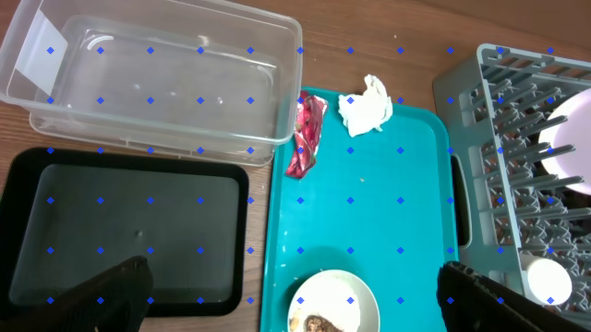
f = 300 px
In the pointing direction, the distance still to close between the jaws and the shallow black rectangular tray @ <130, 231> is 23.3 cm.
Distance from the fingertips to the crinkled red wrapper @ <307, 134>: 37.4 cm.
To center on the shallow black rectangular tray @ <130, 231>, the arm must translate left.
